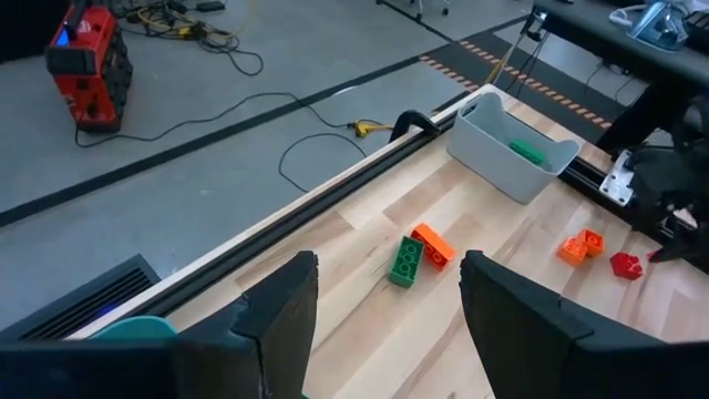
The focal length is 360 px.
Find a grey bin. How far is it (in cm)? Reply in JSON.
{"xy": [485, 145], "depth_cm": 59.9}
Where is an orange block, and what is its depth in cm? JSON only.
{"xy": [439, 251], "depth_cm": 47.6}
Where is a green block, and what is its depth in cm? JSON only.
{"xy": [402, 275], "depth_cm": 45.6}
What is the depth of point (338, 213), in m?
0.527
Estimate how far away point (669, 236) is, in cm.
60.0
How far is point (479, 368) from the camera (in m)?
0.415
